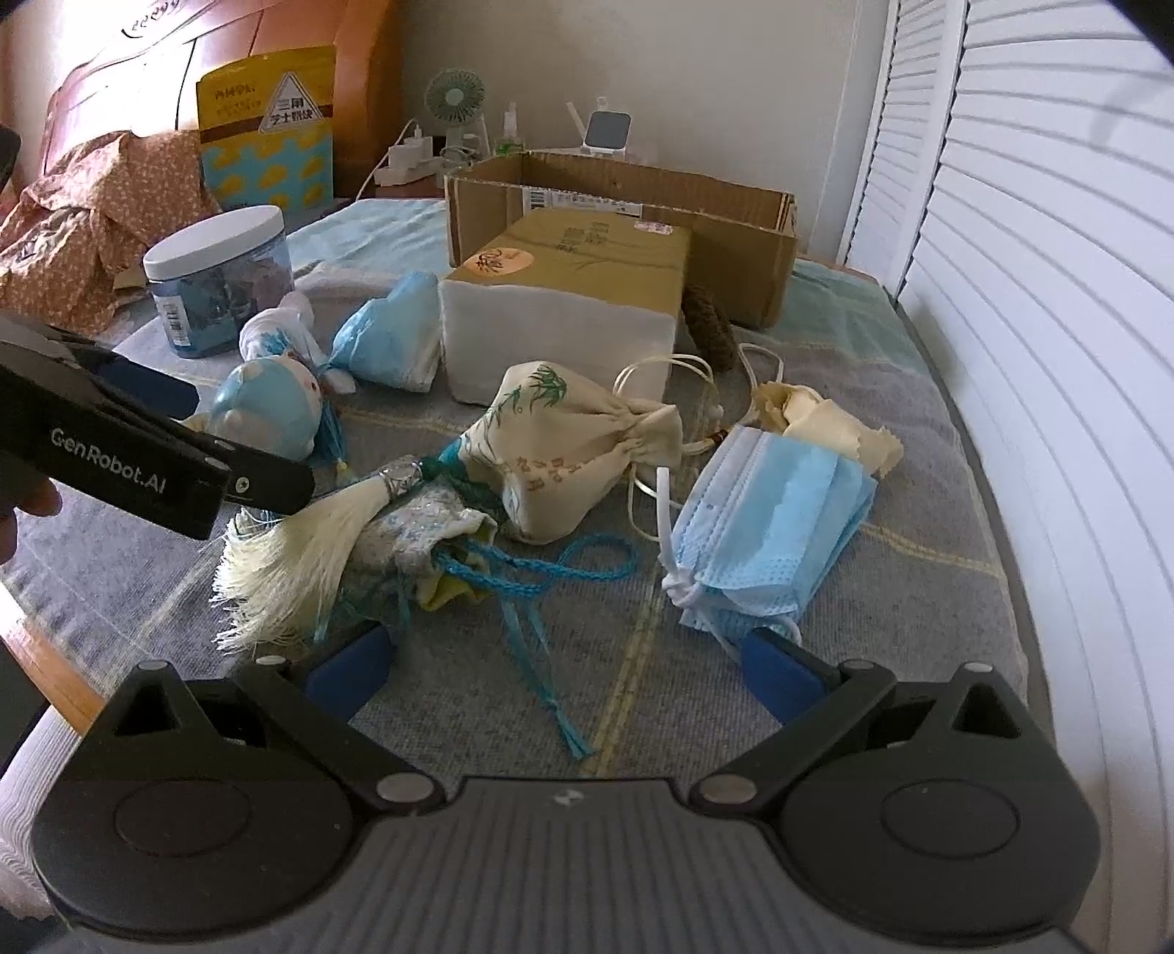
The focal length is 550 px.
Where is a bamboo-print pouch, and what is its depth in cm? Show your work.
Position in the image: (566, 456)
Endpoints: (529, 362), (610, 491)
Span in pixels = sqrt((610 - 529)**2 + (491 - 362)**2) = 152 px
True span ~ 5.2 cm
Depth = focal length * true span / span in pixels = 550 * 5.2 / 152 = 18.8 cm
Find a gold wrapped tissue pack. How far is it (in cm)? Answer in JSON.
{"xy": [573, 309], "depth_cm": 19.8}
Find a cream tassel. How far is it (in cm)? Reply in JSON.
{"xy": [294, 558], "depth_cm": 14.6}
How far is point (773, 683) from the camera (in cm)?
11.0
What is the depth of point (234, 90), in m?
0.566
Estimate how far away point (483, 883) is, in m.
0.042
